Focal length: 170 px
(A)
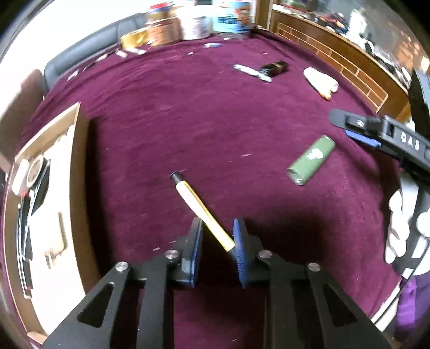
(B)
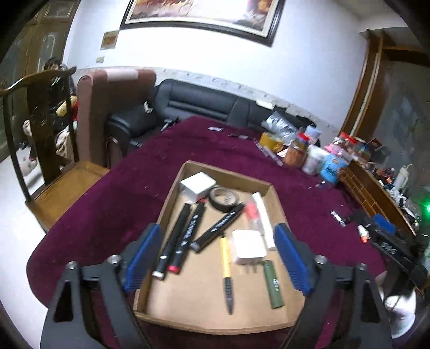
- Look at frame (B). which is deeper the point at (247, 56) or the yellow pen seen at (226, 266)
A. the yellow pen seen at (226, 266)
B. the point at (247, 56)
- B.
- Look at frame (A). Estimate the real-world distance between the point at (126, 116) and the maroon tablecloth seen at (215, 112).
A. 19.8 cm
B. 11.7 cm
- B.
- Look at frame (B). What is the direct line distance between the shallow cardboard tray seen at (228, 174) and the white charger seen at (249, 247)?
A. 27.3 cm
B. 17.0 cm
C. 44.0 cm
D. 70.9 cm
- B.
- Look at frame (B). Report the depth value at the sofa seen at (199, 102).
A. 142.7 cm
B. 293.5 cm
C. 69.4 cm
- A.
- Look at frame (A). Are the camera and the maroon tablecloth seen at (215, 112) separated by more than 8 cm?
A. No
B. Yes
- B.
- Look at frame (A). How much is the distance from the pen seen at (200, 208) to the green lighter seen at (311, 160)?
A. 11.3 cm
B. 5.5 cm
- A.
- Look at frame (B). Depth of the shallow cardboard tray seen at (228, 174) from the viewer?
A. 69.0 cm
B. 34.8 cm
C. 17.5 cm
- B.
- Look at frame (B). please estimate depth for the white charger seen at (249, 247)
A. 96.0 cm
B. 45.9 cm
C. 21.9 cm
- C.
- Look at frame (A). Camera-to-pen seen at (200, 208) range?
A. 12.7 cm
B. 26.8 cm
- A.
